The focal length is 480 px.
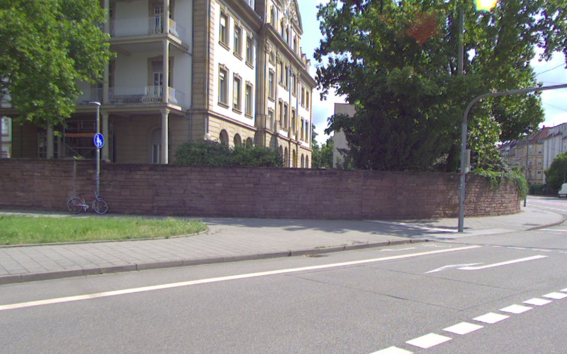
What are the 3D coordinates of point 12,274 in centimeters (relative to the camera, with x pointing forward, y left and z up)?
(769, 446, -155)

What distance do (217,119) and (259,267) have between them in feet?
86.0

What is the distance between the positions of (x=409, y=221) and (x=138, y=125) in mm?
21111

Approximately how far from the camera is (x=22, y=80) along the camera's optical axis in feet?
70.9

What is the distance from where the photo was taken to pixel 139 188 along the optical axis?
2066 centimetres

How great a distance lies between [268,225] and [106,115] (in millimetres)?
19221

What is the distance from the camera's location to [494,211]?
28.4m

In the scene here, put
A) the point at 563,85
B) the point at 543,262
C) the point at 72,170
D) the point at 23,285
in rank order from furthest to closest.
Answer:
the point at 72,170 → the point at 563,85 → the point at 543,262 → the point at 23,285

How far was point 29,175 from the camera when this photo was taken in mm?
21149

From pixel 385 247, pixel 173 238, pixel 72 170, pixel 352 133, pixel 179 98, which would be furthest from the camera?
pixel 179 98

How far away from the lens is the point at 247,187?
21110 mm

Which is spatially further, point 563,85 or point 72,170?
point 72,170

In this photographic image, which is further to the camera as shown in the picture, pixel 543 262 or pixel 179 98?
pixel 179 98

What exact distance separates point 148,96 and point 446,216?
2042 centimetres

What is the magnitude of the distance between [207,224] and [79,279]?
9098 mm

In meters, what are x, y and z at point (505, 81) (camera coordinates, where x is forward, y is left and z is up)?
(23.93, -10.89, 4.48)

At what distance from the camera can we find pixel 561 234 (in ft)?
59.6

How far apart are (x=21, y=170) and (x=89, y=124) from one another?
14584 millimetres

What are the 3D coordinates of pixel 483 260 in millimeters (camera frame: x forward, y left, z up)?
(10824, -4517, -1826)

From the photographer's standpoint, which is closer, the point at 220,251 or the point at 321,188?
the point at 220,251

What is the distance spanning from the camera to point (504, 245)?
1417 cm

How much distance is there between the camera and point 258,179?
832 inches

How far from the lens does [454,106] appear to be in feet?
74.3
